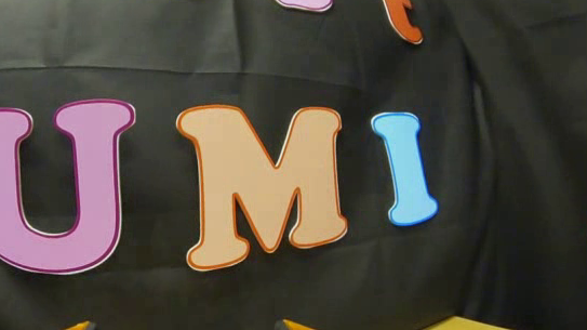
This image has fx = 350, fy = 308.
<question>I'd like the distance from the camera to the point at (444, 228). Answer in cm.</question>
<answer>85.0 centimetres</answer>
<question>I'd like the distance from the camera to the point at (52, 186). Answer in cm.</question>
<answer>42.8 centimetres</answer>
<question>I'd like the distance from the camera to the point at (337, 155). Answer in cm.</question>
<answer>68.6 centimetres</answer>
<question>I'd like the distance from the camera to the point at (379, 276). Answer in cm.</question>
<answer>70.2 centimetres</answer>
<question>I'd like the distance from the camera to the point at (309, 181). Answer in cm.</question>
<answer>63.5 centimetres</answer>
